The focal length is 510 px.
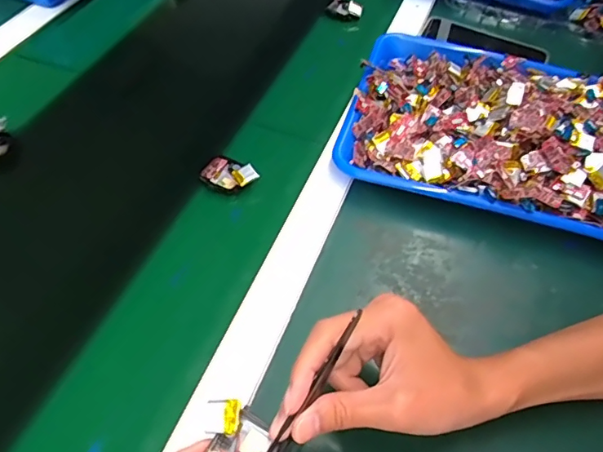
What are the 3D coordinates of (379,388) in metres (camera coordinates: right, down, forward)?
(0.046, 0.096, 0.296)

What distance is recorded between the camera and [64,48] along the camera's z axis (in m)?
0.705

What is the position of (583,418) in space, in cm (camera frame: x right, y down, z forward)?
(20.5, 14.0, 35.6)

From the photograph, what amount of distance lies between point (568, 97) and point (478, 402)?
0.374 meters

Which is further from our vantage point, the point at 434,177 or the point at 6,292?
the point at 6,292

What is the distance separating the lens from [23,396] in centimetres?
87.7

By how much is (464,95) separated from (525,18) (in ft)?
0.799

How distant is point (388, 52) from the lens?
615 mm

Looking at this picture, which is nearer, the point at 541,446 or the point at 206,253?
the point at 541,446

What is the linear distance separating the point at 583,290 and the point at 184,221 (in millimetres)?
371

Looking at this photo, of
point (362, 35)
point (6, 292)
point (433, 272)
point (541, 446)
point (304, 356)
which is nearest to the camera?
point (304, 356)

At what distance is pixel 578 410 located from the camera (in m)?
0.356

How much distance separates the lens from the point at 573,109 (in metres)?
0.505

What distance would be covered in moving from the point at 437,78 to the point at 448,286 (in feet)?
0.795

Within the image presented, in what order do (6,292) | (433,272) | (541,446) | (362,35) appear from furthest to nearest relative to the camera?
(6,292), (362,35), (433,272), (541,446)

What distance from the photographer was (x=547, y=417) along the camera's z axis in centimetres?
35.7

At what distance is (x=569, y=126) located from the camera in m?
0.464

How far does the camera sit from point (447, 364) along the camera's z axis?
1.008ft

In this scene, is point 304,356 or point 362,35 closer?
point 304,356

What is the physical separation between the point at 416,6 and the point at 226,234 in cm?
45.1

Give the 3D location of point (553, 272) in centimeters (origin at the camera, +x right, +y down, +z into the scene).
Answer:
(22.7, 4.2, 44.3)

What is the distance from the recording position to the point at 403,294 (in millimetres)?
434

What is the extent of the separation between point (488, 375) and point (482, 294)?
130 mm
